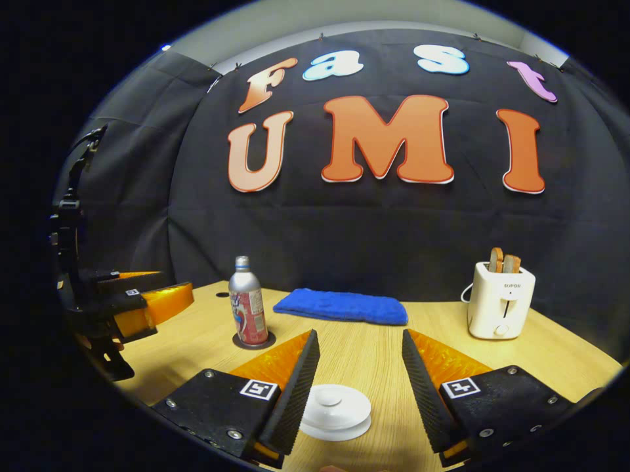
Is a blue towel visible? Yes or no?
Yes.
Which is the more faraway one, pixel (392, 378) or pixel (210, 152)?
Pixel (210, 152).
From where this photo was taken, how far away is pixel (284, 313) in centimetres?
Approx. 56.6 centimetres.
